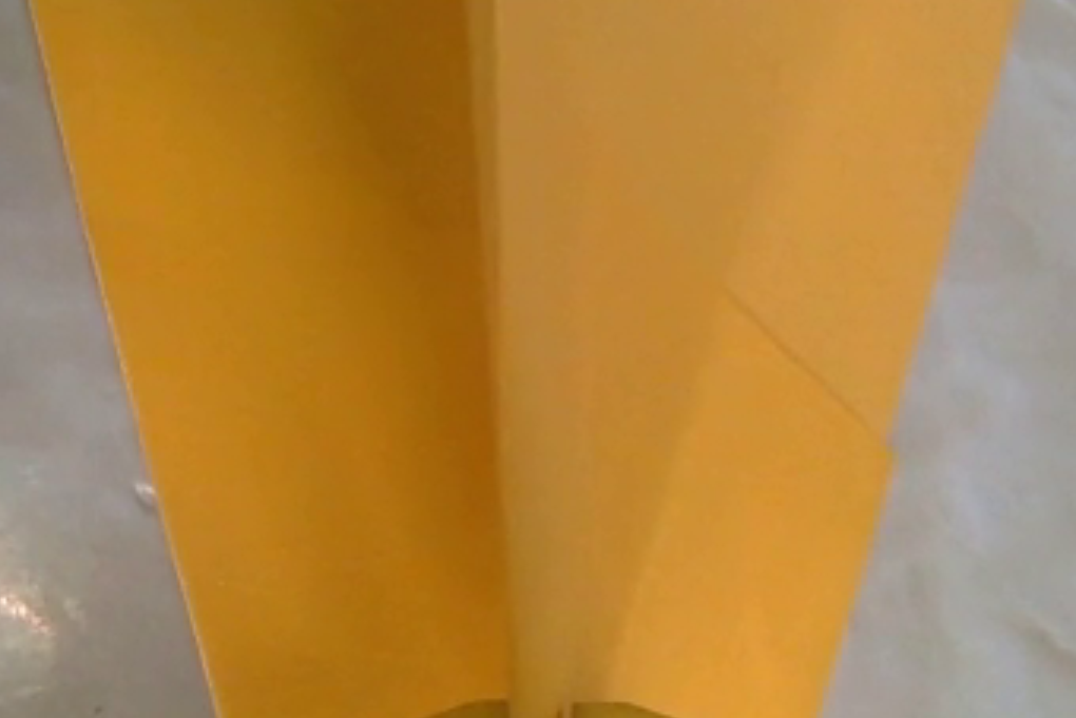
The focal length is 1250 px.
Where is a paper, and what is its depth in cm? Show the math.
Location: (526, 30)
Edge pixels: (59, 105), (913, 342)
Apparent size = sqrt((913 - 59)**2 + (342 - 105)**2) = 886 px
True size ~ 9.1 cm
Depth = focal length * true size / apparent size = 1250 * 9.1 / 886 = 12.8 cm
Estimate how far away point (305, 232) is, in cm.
11.8
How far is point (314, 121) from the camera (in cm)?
12.2
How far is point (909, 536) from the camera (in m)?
0.13
